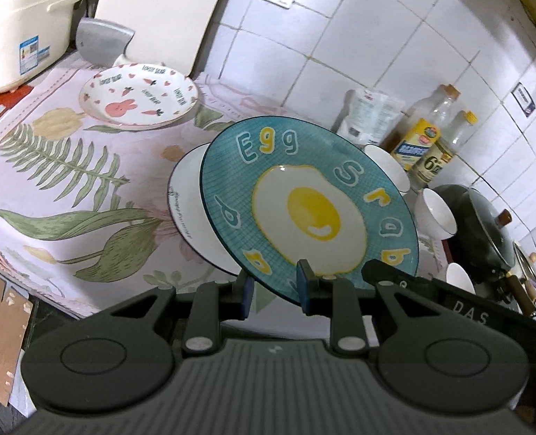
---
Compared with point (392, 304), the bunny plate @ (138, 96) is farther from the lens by 28.8 centimeters.
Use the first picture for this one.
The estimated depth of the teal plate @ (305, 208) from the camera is 21.7 centimeters.
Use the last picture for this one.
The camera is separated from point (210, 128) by 39.5 centimeters.
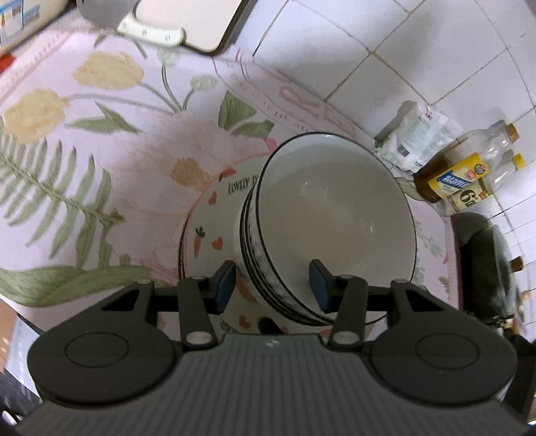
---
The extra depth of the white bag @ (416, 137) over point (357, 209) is 18.5 centimeters.
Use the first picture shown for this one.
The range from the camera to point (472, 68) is 36.0 centimeters.
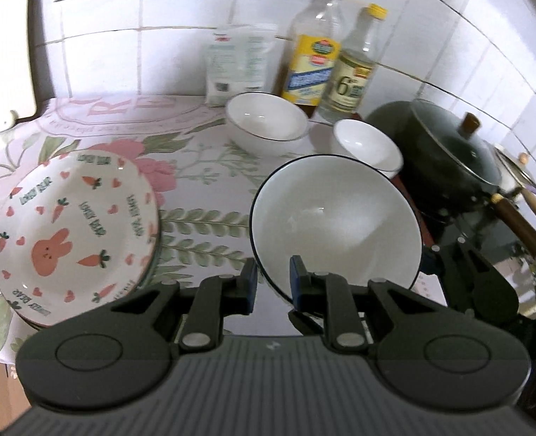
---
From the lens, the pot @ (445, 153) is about 34.9 centimeters away.
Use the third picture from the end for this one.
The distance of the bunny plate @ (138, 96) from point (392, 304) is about 45.6 centimeters.
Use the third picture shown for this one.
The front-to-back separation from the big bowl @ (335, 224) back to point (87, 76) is 15.2 centimeters.
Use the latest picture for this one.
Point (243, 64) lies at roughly 37.2 centimeters from the camera.
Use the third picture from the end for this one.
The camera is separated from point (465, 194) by 52.5 centimeters.
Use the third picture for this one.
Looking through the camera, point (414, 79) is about 47.0 centimeters away.
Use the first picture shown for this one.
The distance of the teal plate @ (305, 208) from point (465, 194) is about 56.7 centimeters.
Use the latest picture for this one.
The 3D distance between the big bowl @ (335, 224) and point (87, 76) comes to 48.2 centimeters.
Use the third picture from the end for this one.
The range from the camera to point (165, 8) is 33.2 centimeters.
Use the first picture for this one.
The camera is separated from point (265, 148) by 22.7 centimeters.
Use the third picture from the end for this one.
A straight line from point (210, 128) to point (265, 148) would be 20.8 centimeters long.
